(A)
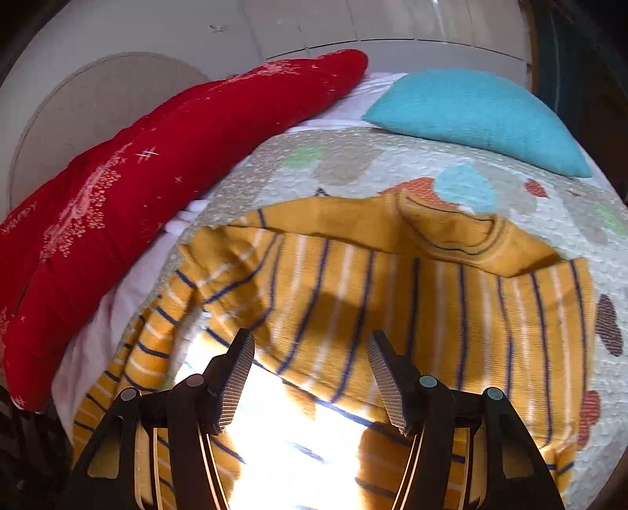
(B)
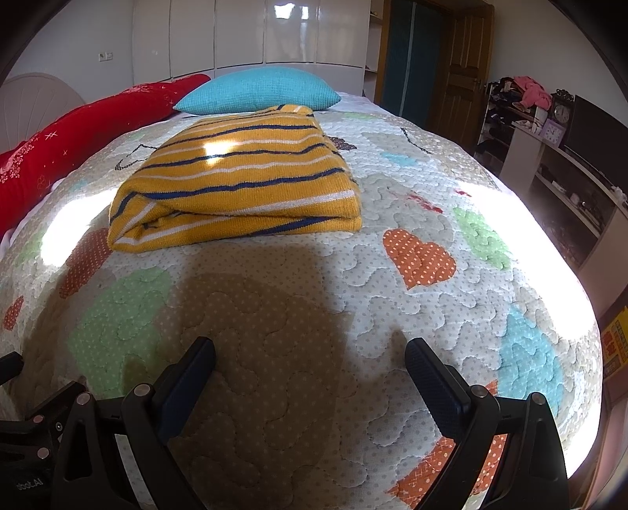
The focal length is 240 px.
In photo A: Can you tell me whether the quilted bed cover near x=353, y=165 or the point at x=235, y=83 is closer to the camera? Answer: It's the quilted bed cover near x=353, y=165.
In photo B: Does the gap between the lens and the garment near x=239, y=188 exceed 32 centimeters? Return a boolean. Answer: false
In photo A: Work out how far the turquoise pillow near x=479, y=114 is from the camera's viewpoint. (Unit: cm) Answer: 24.4 centimeters or so.
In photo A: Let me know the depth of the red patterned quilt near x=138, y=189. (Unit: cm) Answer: The depth is 29.5 centimeters.
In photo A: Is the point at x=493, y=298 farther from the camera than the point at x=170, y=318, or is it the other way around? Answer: That would be the point at x=170, y=318.
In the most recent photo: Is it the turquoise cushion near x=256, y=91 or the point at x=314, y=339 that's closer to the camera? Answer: The point at x=314, y=339 is nearer the lens.
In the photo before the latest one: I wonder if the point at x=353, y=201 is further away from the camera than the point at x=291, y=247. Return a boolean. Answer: true
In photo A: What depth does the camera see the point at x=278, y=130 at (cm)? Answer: I'd say 47.3 centimeters.
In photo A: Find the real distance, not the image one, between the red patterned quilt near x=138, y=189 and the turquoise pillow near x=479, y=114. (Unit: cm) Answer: Approximately 54.8 centimeters.
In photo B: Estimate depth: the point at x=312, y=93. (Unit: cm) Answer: It's roughly 47.7 centimeters from the lens.
